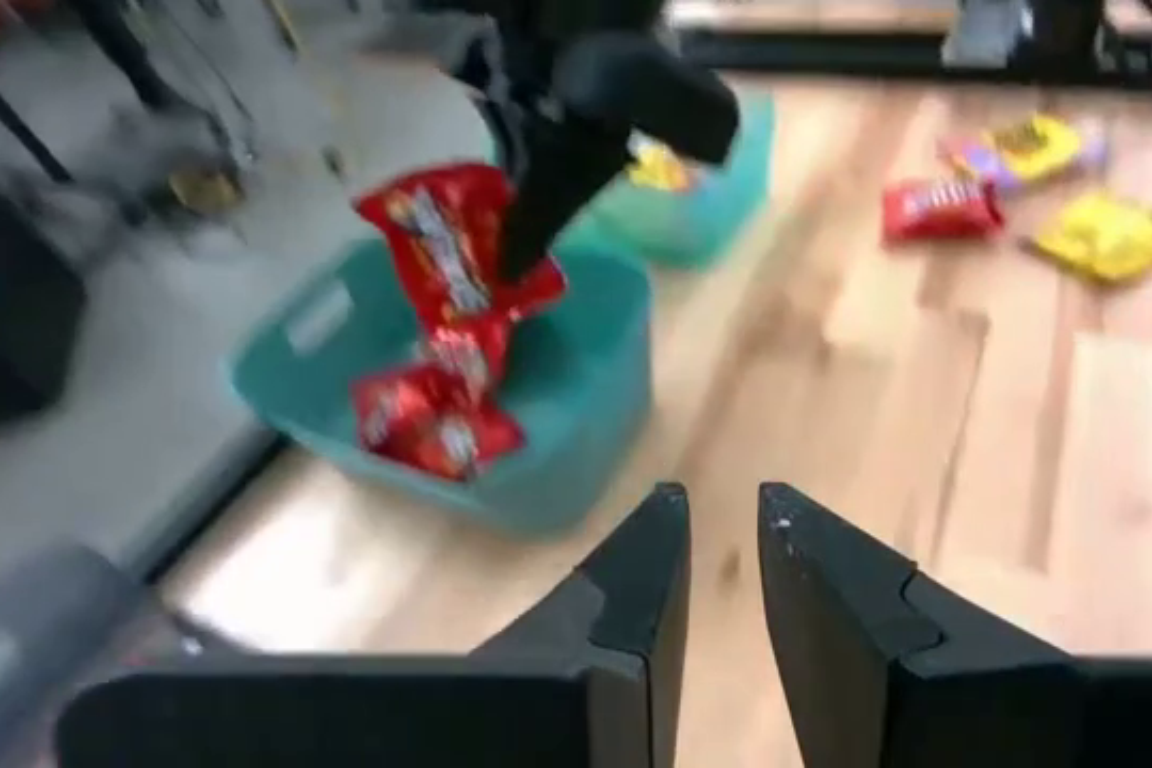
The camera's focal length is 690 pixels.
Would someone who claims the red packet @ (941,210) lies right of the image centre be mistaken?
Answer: No.
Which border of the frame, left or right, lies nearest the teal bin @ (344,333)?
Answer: Left.
